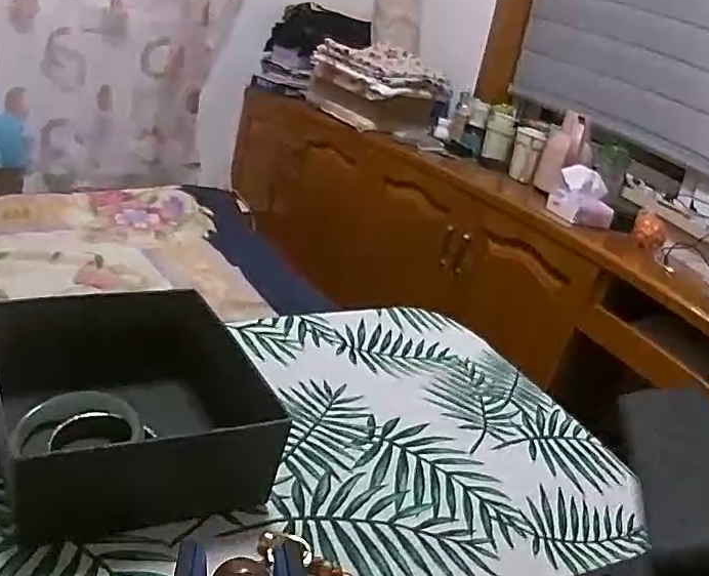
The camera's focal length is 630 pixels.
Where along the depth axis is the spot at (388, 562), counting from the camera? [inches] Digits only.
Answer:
11
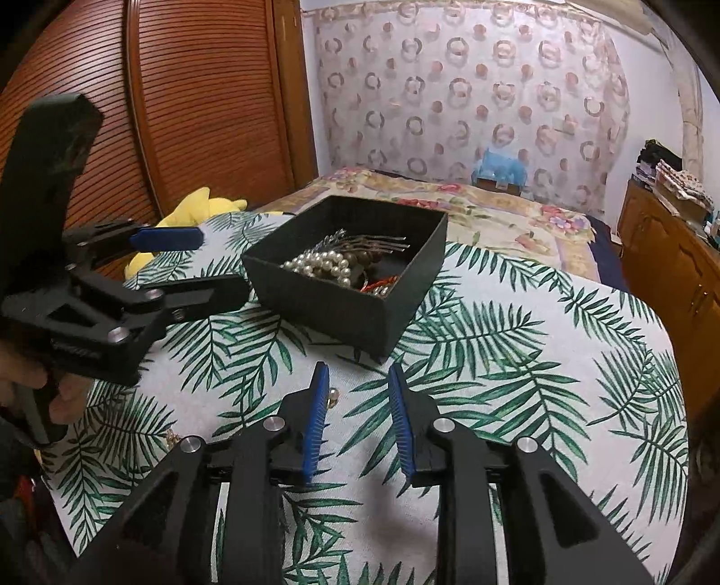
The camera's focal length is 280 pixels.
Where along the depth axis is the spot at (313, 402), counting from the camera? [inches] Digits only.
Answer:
4
